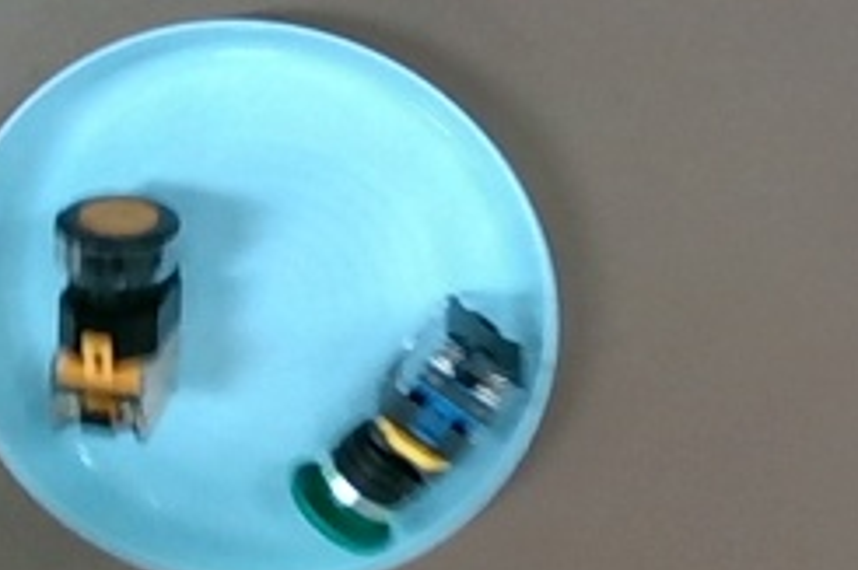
Operator: How wide is the light blue plate at (x=337, y=194), so I know how far to open the claw (millimetres)? Return JSON.
Robot: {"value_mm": 185}
Operator: Estimate the camera's range to the light blue plate at (x=337, y=194). (in millimetres) Return JSON.
Robot: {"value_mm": 425}
